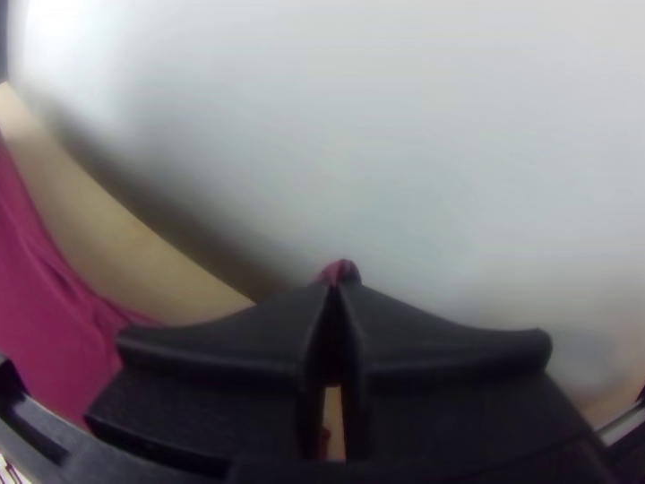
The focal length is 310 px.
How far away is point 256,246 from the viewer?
0.359 metres

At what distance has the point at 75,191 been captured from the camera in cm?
23.6

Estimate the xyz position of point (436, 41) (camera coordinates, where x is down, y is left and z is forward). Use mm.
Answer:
(-135, -78, 167)

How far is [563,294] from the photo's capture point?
9.34 inches

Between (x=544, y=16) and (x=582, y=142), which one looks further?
(x=582, y=142)

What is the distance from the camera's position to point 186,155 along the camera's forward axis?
325 mm

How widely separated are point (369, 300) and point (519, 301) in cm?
27.1

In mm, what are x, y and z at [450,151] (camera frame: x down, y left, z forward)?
(-67, -96, 211)

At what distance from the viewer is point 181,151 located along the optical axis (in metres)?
0.325

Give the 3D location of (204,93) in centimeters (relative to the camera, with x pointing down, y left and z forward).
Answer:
(-14.5, 12.1, 26.7)

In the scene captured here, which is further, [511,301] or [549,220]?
[511,301]

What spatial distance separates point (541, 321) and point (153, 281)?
1.235 ft

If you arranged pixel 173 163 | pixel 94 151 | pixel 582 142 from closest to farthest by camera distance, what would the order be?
1. pixel 582 142
2. pixel 173 163
3. pixel 94 151

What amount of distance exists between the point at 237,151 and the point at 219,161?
31 millimetres

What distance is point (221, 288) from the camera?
0.236 metres

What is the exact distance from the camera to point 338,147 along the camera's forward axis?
0.247 m

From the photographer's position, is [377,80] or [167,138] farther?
[167,138]

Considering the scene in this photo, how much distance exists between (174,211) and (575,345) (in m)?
0.556

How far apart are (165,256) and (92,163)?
15.66 inches

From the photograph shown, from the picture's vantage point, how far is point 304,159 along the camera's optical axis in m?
0.267

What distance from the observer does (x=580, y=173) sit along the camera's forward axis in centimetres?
17.2

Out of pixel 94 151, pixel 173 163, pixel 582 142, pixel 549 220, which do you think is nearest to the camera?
pixel 582 142

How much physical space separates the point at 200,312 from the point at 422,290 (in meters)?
0.212
